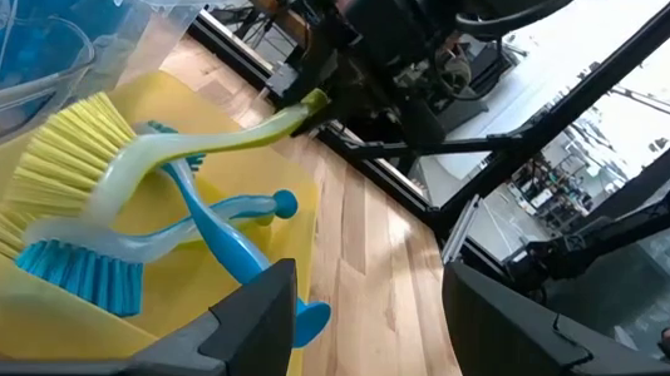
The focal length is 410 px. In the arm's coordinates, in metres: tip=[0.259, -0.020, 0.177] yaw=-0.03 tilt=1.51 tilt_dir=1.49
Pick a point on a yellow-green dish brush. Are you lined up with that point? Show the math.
Yellow-green dish brush: pixel (127, 159)
Spot straight below the gripper: below the picture
Gap right in the picture ≈ -0.093 m
Gap up in the picture ≈ 0.109 m
Picture right, in the arm's axes = (cos(yaw), sin(yaw)) = (cos(-0.03), sin(-0.03)) = (1.000, -0.030)
Picture up, in the arm's axes = (-sin(yaw), cos(yaw)) = (0.030, 1.000)
Move = gap right × picture right + gap up × picture up = -0.093 × (1.000, -0.030) + 0.109 × (0.030, 1.000) = (-0.090, 0.112) m
Goal = tip + move = (0.259, -0.020) + (-0.090, 0.112) = (0.169, 0.092) m
Length of the move = √((-0.090)² + 0.112²) = 0.144 m
Lined up (within 0.02 m)? 0.144 ≥ 0.02, so no
